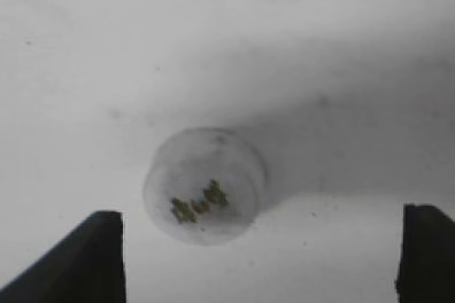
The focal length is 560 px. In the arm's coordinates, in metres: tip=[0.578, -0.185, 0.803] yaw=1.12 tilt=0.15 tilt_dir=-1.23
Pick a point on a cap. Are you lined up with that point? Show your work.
Cap: pixel (206, 186)
Where the gripper would land: (274, 167)
Gap right in the image ≈ -0.018 m
Gap up in the image ≈ -0.006 m
Image right, in the arm's axes = (cos(yaw), sin(yaw)) = (cos(1.12), sin(1.12)) = (0.436, 0.900)
Image up, in the arm's axes = (-sin(yaw), cos(yaw)) = (-0.900, 0.436)
Move = gap right × image right + gap up × image up = -0.018 × (0.436, 0.900) + (-0.006) × (-0.900, 0.436) = (-0.002, -0.019) m
Target = tip + move = (0.578, -0.185) + (-0.002, -0.019) = (0.576, -0.204) m
Length of the move = √((-0.002)² + (-0.019)²) = 0.019 m
Lined up (within 0.02 m)? 0.019 < 0.02, so yes
